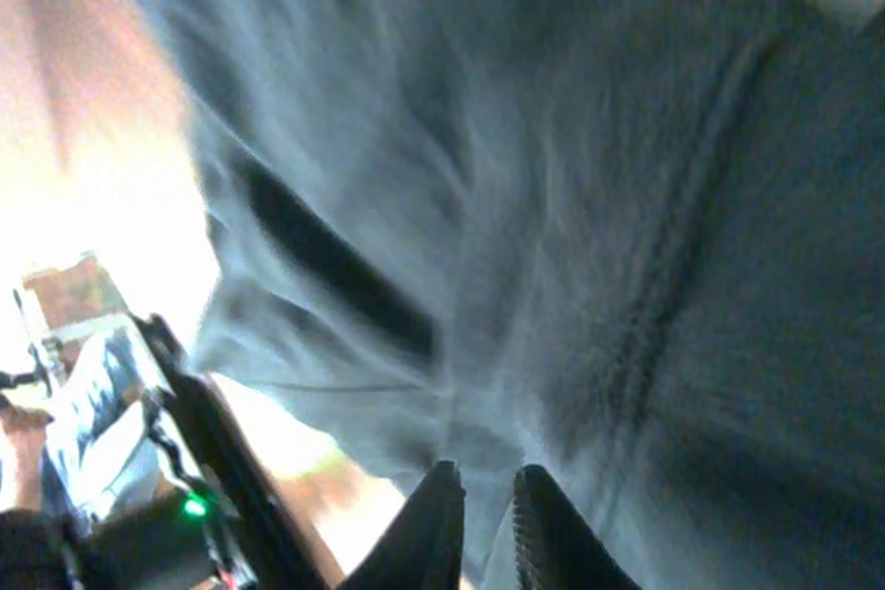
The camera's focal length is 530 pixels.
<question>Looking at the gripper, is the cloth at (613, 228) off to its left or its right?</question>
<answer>Right</answer>
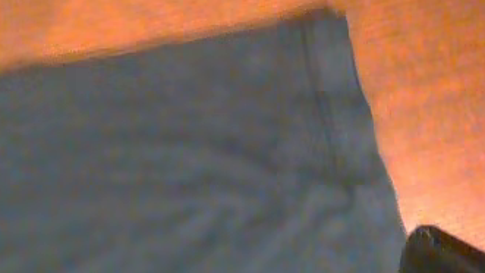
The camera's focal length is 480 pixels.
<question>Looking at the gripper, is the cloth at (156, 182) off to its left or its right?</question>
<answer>Left</answer>
